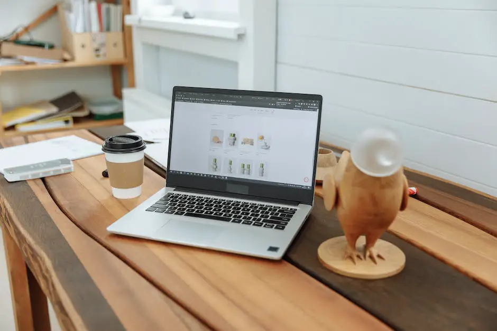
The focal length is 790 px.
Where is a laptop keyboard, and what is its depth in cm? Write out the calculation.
Location: (224, 210)
Endpoints: (147, 208), (291, 217)
Apparent span = √((291 - 147)² + (217 - 208)²) = 144 px
True span ≈ 25.2 cm
Depth = focal length × true span / apparent span = 790 × 25.2 / 144 = 138.2 cm
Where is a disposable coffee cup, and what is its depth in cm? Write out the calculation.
Location: (125, 164)
Endpoints: (123, 134), (127, 198)
Apparent span = √((127 - 123)² + (198 - 134)²) = 64 px
True span ≈ 11.9 cm
Depth = focal length × true span / apparent span = 790 × 11.9 / 64 = 146.9 cm
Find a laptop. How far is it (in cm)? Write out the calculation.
Location: (234, 172)
Endpoints: (156, 240), (320, 96)
Apparent span = √((320 - 156)² + (240 - 96)²) = 218 px
True span ≈ 39.1 cm
Depth = focal length × true span / apparent span = 790 × 39.1 / 218 = 141.7 cm
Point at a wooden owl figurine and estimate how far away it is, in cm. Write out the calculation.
Location: (367, 194)
Endpoints: (355, 263), (376, 132)
Apparent span = √((376 - 355)² + (263 - 132)²) = 133 px
True span ≈ 19.7 cm
Depth = focal length × true span / apparent span = 790 × 19.7 / 133 = 117.0 cm
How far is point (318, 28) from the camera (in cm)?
196.6
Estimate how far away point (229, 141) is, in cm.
144.8
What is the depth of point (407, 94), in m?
1.741
